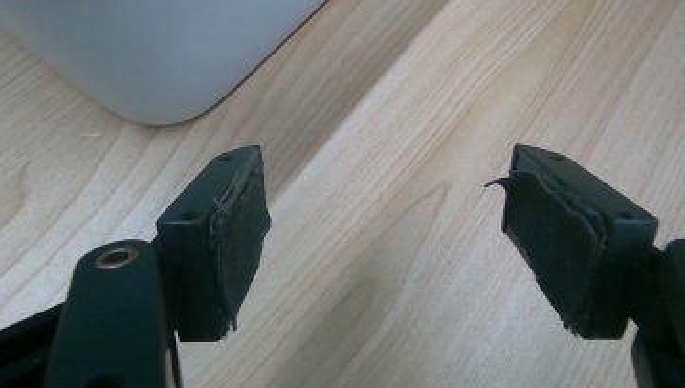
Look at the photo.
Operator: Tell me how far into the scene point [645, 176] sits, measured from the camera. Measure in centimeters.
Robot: 16.9 cm
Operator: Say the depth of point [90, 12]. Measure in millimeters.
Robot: 101 mm
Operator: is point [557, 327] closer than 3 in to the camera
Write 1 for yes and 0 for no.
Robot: 0
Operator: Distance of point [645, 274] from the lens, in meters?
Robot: 0.069 m
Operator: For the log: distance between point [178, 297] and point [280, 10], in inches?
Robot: 4.9 in
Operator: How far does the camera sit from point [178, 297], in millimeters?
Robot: 76 mm
